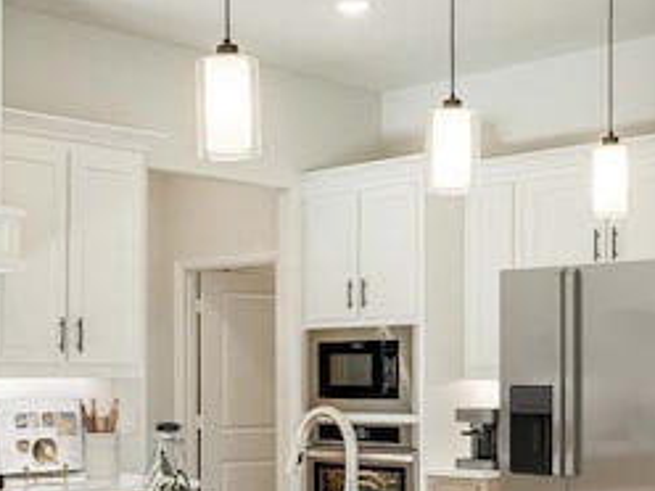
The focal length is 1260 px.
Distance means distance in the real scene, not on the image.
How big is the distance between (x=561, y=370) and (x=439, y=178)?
9.34 ft

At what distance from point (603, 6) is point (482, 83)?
1.25m

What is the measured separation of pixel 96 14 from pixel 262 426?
133 inches

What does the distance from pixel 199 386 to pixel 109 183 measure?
101 inches

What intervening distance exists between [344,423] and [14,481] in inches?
101

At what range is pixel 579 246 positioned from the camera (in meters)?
6.03

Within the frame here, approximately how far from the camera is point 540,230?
244 inches

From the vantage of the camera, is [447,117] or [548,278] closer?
[447,117]

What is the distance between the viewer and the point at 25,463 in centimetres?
530

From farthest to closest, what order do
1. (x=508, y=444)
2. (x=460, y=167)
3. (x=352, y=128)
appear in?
(x=352, y=128), (x=508, y=444), (x=460, y=167)

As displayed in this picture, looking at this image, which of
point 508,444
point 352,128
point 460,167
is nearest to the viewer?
point 460,167

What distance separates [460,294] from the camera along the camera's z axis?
6534 mm

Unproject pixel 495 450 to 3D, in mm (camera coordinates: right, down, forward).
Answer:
(815, 1004, 6206)

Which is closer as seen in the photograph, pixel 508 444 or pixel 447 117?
pixel 447 117

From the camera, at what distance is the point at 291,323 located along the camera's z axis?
22.6 ft

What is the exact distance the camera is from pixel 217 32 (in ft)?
19.5

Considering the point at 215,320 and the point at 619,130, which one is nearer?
the point at 619,130

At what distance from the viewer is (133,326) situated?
559cm

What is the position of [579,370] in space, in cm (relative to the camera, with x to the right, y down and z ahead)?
(113, 57, 580)

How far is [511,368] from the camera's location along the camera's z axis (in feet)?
20.1

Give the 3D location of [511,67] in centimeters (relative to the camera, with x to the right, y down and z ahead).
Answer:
(95, -93, 684)

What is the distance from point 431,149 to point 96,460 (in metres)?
2.76

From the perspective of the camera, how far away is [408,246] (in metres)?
6.48
